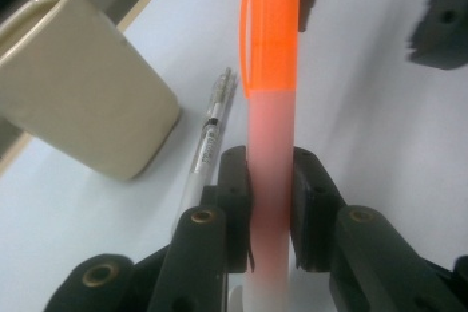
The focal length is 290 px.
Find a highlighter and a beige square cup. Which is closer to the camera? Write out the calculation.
Highlighter: at (270, 8), depth: about 7.0 cm
Beige square cup: at (58, 72), depth: about 15.3 cm
Comparison: 7.0 < 15.3
Answer: highlighter
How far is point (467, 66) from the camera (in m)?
0.151
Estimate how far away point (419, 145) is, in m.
0.140
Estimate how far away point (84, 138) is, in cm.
17.6
